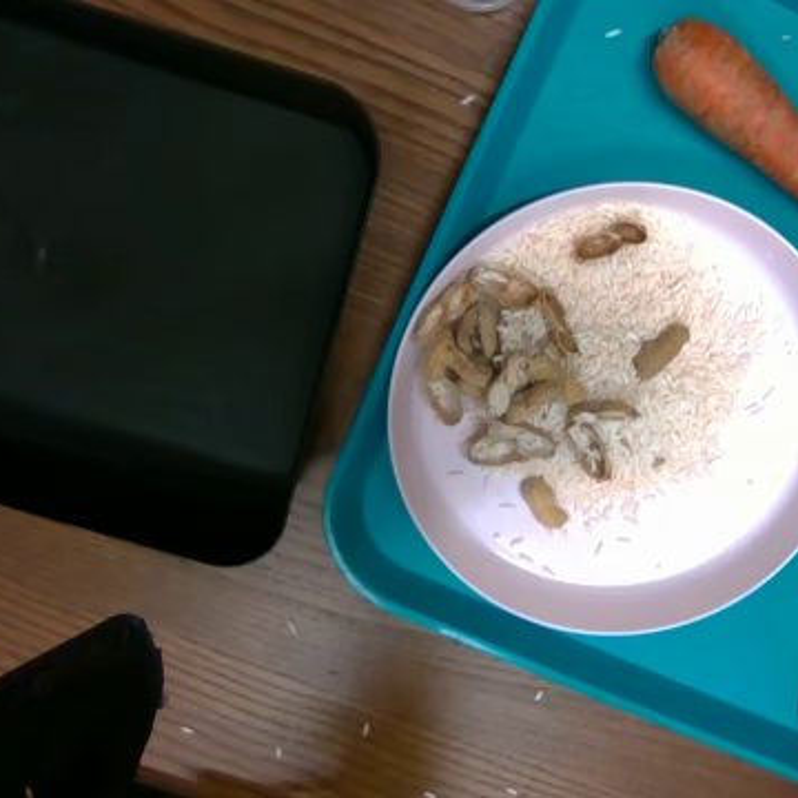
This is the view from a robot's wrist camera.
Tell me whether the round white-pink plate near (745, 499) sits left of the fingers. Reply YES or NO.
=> NO
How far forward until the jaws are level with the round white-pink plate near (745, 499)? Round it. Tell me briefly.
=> 0.19 m along the approach axis.
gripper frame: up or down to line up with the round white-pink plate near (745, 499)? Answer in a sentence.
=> It's down in the gripper's frame.
